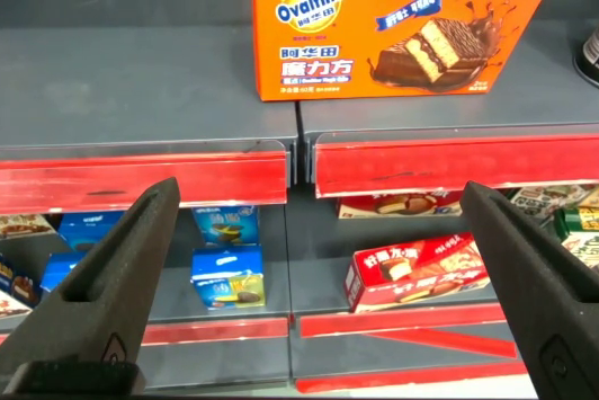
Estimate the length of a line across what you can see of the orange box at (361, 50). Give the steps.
Real size ≈ 17.8 cm
Endpoints: (255, 50), (512, 50)
Size in pixels = 512 − 255 = 257 px
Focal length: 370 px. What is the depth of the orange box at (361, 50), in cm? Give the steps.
Distance from the camera = focal length × real size / size in pixels = 370 × 17.8 / 257 = 25.6 cm
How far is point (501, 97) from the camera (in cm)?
28.3
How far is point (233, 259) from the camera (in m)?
0.517
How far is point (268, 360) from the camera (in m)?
0.896
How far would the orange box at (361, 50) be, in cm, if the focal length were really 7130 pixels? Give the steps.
Distance from the camera = focal length × real size / size in pixels = 7130 × 17.8 / 257 = 493.8 cm
